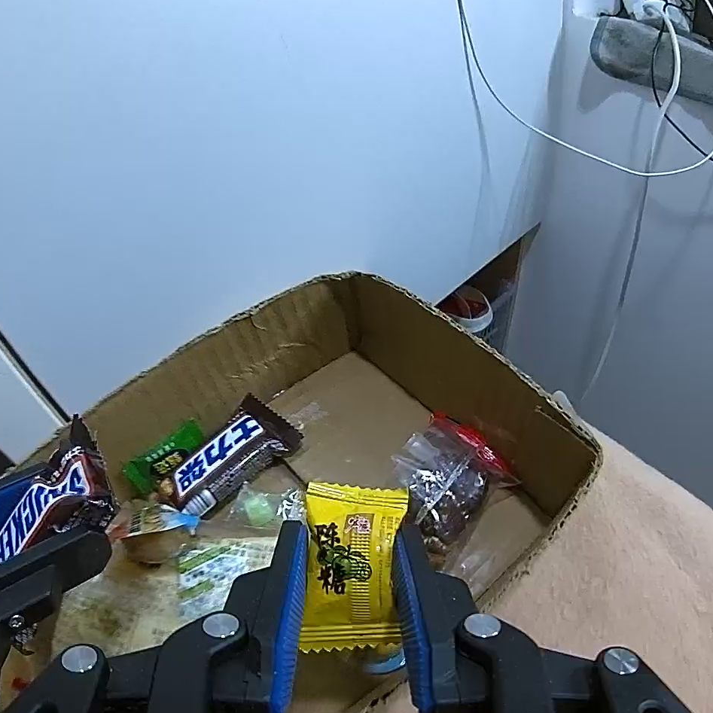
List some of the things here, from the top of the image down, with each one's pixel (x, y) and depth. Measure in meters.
clear plastic snack bag: [448, 470]; 0.190 m
green snack packet: [150, 471]; 0.227 m
clear plastic snack bag: [252, 508]; 0.216 m

